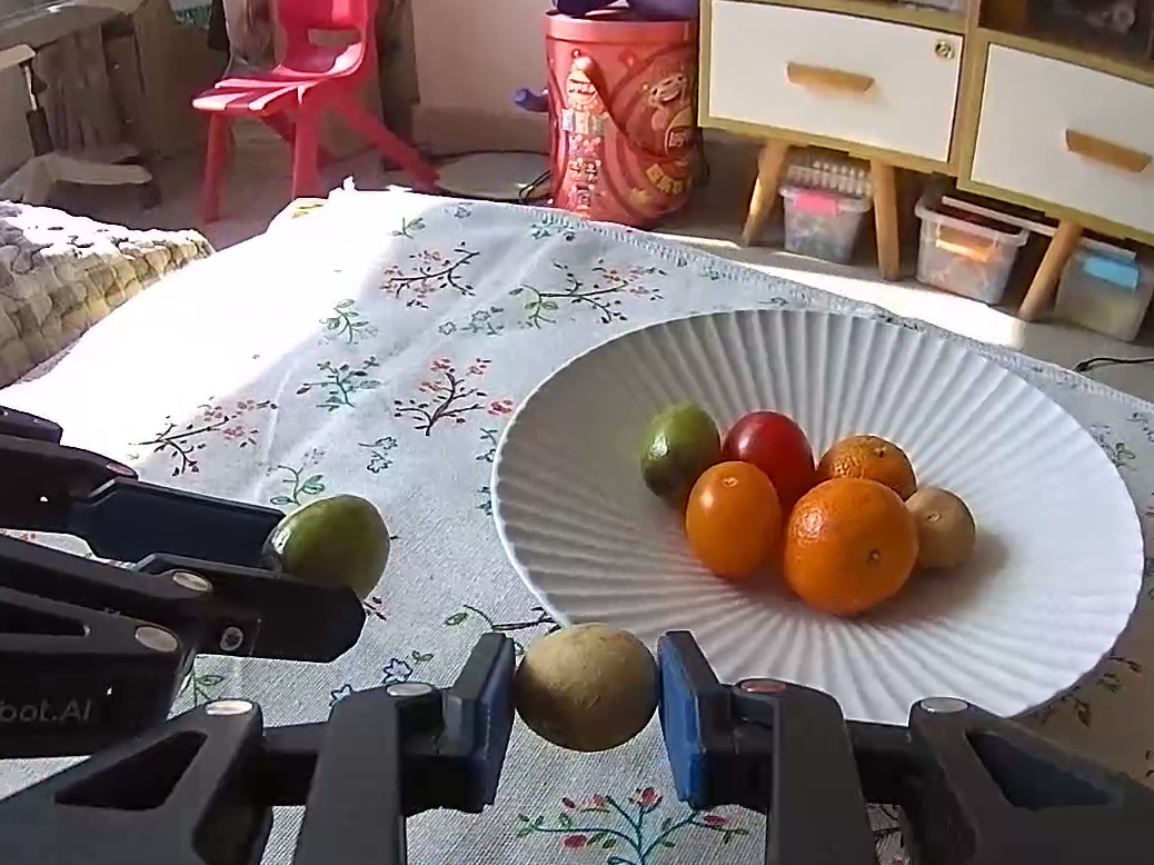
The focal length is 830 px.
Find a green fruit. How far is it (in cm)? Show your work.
Pixel: (334, 545)
Opposite edges: (277, 522), (388, 556)
Apparent size = √((388 - 277)² + (556 - 522)²) = 116 px
Real size ≈ 2.6 cm
Depth = focal length · real size / apparent size = 830 · 2.6 / 116 = 18.6 cm
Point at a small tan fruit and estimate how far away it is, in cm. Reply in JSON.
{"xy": [945, 525], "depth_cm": 23.9}
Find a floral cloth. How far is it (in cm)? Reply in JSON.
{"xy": [334, 369], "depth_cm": 36.6}
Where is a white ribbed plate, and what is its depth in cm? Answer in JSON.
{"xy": [1007, 629], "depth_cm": 21.1}
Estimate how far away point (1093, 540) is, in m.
0.225
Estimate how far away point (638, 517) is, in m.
0.266
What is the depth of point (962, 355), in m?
0.303
